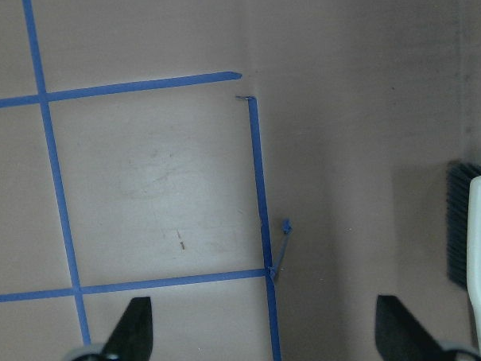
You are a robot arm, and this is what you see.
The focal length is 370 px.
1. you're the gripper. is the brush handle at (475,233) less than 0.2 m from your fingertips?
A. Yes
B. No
B.
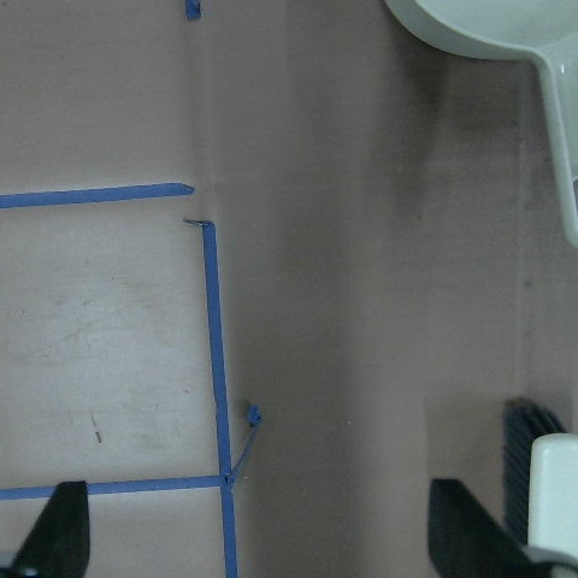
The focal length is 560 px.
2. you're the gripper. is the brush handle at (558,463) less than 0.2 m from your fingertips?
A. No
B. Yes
A.
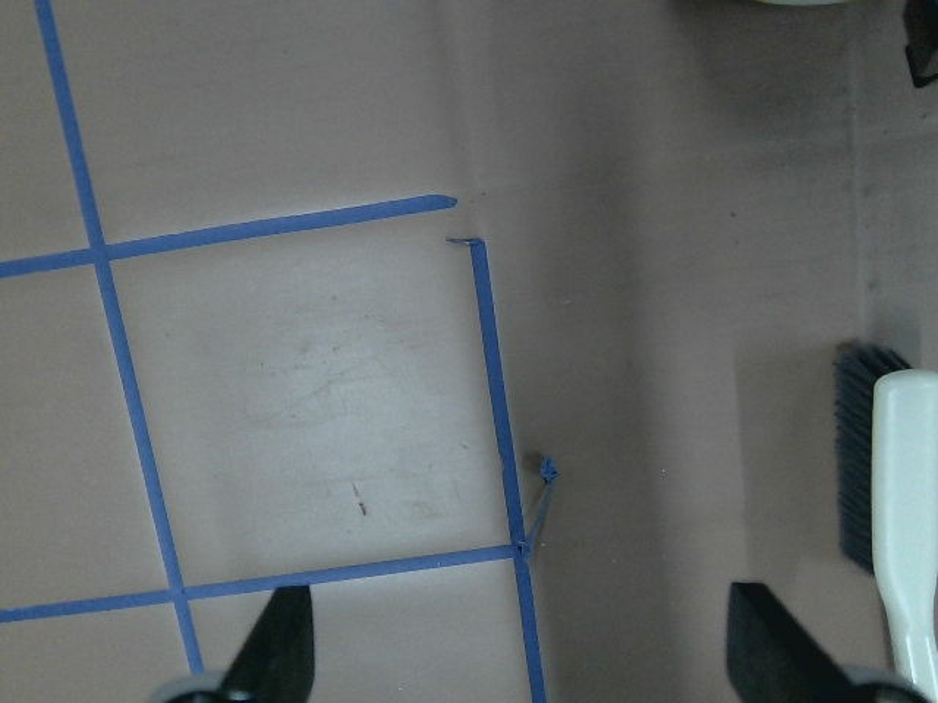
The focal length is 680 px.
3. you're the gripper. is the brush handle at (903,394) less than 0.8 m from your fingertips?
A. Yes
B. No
A.
